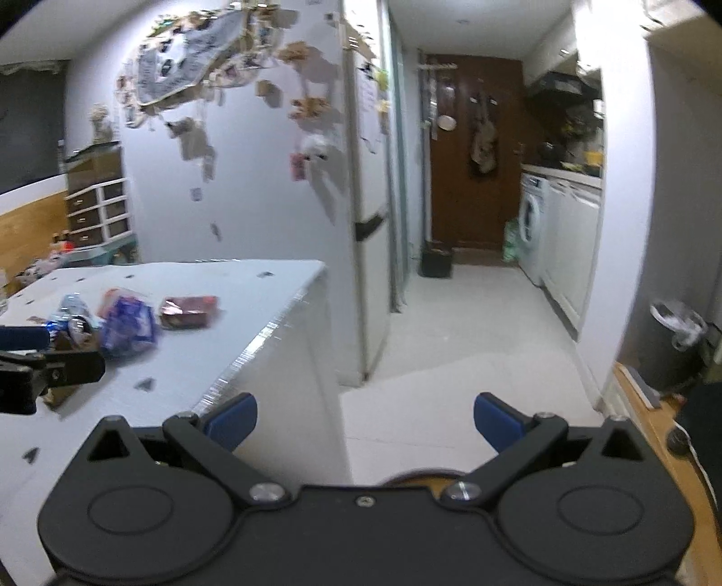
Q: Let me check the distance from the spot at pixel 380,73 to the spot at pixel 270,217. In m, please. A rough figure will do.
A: roughly 0.8 m
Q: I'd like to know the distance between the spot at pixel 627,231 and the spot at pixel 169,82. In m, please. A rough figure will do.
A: Somewhere around 2.0 m.
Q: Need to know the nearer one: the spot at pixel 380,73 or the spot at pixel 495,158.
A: I'd say the spot at pixel 380,73.
